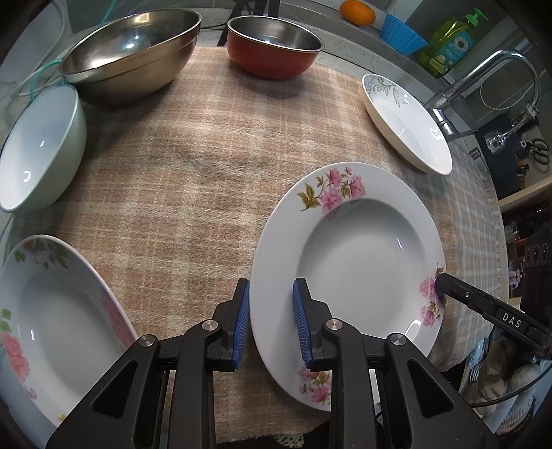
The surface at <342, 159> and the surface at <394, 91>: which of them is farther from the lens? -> the surface at <394, 91>
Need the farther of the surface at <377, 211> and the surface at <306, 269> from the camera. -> the surface at <377, 211>
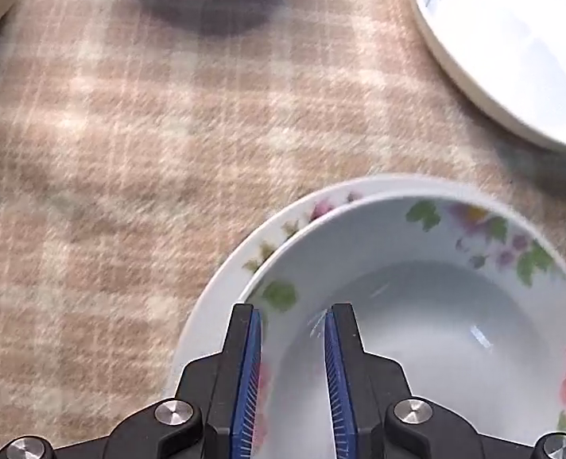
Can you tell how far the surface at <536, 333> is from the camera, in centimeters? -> 19.5 centimeters
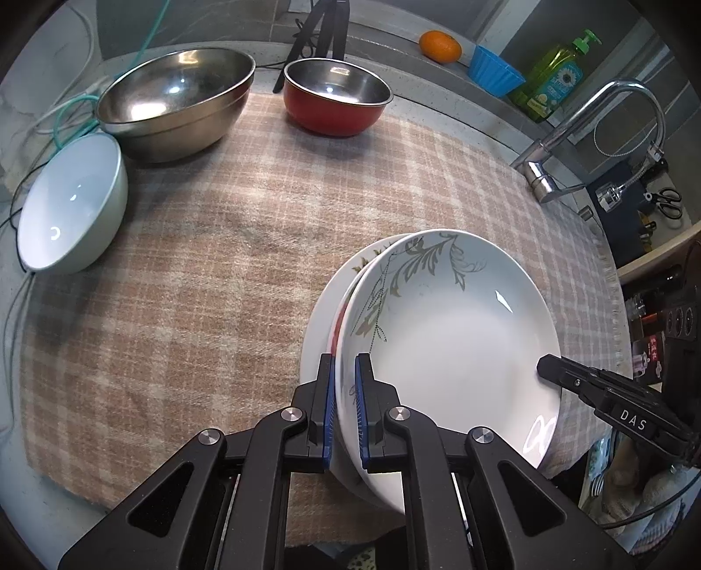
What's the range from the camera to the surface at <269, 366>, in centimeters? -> 16.1 centimeters
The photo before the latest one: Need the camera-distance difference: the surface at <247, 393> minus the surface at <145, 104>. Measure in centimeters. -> -11.5 centimeters
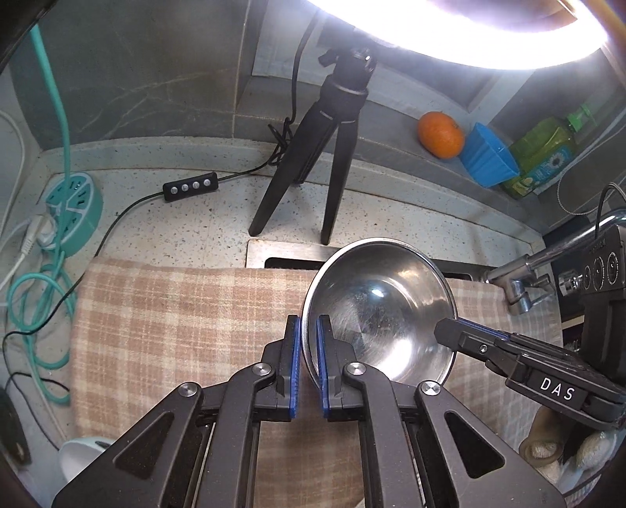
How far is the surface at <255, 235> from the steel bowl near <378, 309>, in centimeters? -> 16.0 centimeters
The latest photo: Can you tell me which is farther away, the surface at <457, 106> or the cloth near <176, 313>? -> the surface at <457, 106>
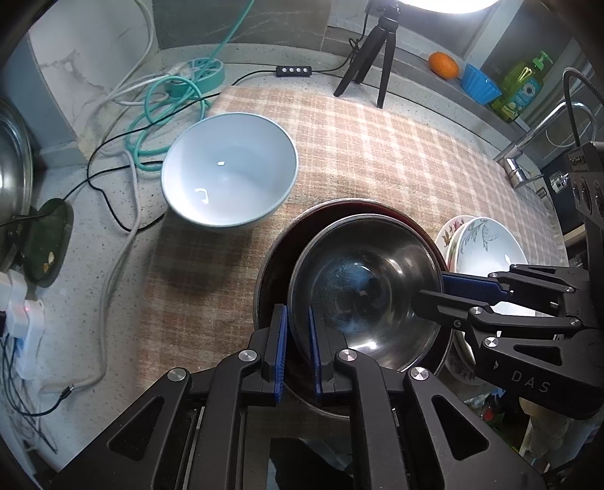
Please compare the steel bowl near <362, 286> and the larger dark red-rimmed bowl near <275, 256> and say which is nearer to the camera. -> the larger dark red-rimmed bowl
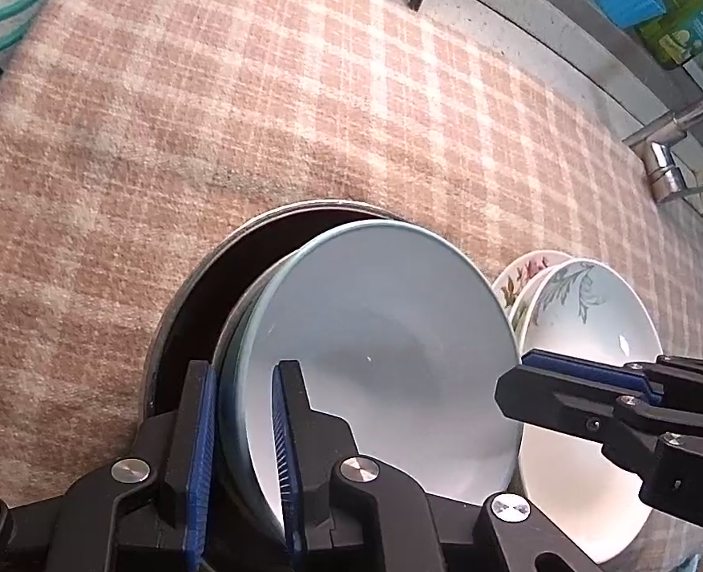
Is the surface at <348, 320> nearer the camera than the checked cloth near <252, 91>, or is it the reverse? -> the surface at <348, 320>
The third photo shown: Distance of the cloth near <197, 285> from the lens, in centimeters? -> 16.3 centimeters
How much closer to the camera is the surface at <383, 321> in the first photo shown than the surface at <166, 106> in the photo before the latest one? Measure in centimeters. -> 12.9 centimeters
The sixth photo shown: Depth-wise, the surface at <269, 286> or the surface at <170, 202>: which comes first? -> the surface at <269, 286>
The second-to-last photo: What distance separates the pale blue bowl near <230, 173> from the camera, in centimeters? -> 19.2 centimeters
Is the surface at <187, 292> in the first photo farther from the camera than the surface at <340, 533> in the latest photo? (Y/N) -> Y
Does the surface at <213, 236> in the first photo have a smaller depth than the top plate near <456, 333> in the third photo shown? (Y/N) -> Y
